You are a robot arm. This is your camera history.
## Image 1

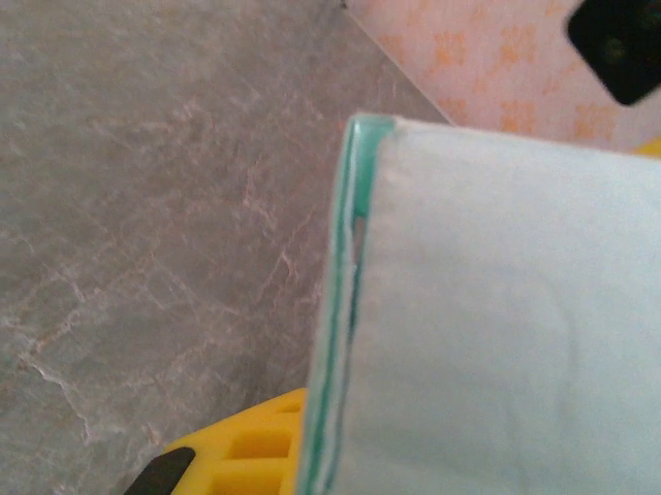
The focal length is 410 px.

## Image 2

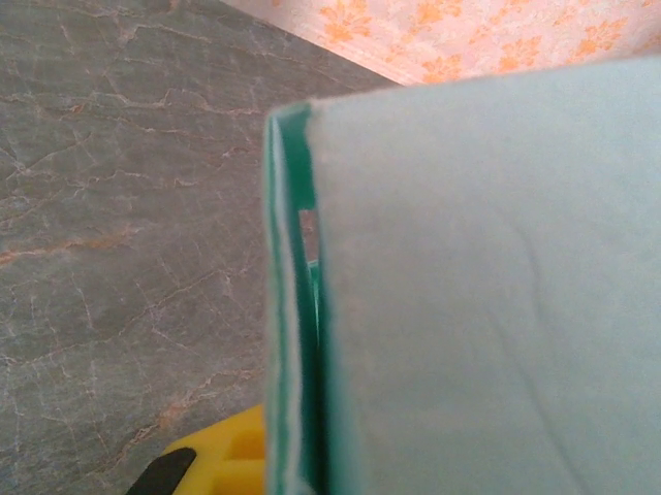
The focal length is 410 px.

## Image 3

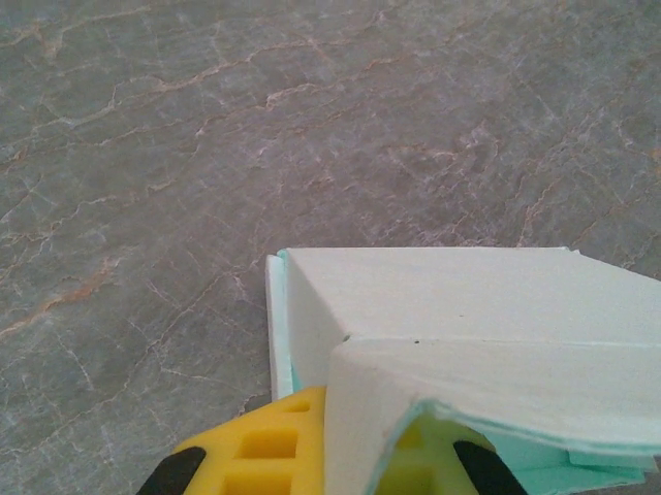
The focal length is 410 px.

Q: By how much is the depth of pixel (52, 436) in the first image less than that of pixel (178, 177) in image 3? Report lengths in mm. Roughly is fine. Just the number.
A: 76
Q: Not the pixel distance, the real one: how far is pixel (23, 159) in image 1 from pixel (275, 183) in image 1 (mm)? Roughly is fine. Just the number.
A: 146
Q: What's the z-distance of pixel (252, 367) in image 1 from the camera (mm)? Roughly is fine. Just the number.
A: 209
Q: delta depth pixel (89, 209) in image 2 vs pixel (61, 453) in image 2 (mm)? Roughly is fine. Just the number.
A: 48
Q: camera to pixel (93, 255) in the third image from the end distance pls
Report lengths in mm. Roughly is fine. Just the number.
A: 197
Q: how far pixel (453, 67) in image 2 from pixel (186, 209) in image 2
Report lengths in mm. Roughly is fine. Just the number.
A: 380
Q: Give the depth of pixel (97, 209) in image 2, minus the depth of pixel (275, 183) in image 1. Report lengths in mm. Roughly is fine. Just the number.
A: -63
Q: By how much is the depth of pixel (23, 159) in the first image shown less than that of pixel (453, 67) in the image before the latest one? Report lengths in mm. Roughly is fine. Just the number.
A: 276
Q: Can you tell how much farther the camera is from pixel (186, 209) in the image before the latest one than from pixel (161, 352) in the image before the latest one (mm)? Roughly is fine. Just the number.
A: 43
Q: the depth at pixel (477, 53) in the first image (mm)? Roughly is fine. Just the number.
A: 563
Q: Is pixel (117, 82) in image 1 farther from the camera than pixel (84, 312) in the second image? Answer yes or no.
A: Yes
